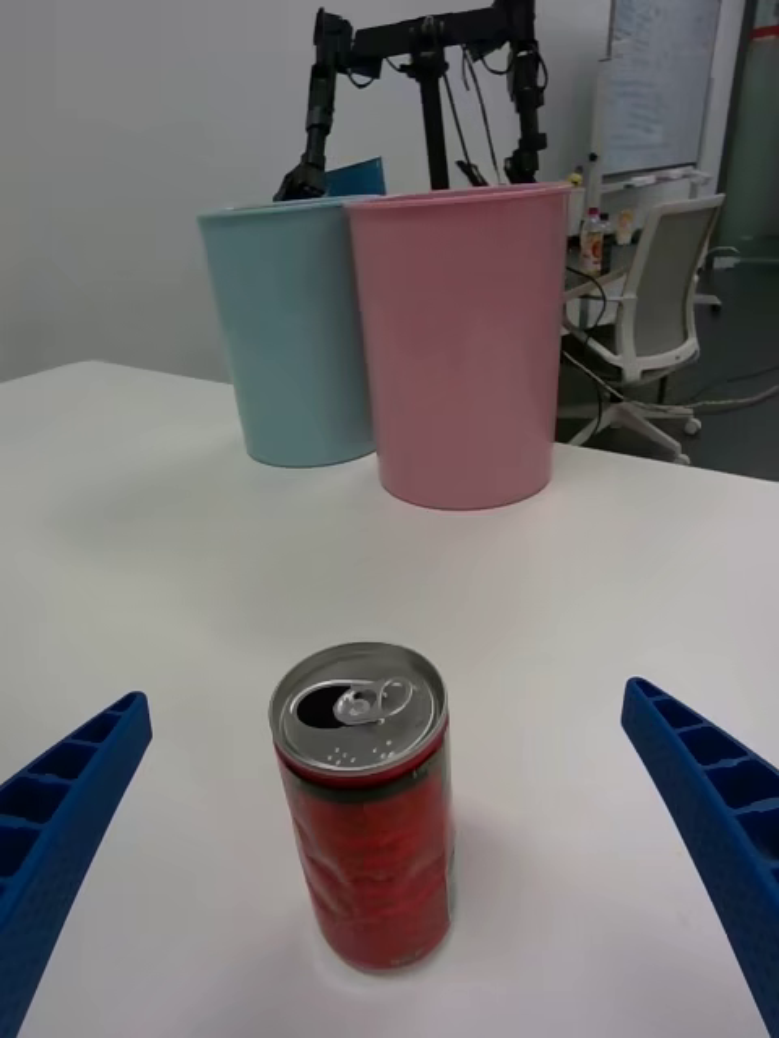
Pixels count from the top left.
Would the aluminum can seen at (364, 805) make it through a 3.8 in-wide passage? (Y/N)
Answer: Y.
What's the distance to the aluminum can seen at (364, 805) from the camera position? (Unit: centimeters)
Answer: 17.0
